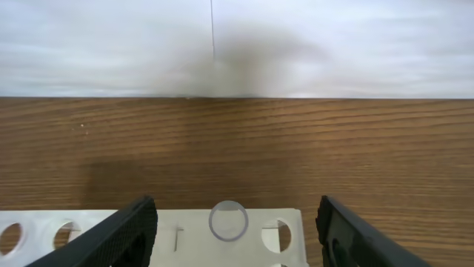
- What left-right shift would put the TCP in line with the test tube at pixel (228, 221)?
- 0.5 centimetres left
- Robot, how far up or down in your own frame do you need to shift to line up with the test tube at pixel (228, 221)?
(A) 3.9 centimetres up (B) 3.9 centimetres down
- B
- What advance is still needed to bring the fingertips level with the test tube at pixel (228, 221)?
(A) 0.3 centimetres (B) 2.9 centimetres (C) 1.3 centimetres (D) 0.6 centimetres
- B
